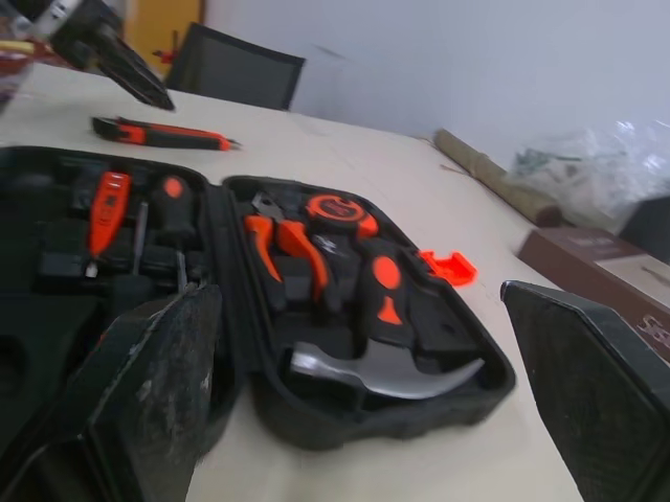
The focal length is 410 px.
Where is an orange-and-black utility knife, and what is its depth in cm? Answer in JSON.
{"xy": [119, 130], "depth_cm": 39.6}
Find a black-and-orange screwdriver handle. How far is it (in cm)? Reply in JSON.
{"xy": [382, 290], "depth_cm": 24.3}
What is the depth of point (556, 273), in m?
0.413
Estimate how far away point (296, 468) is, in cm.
16.2
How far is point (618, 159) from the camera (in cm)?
48.6
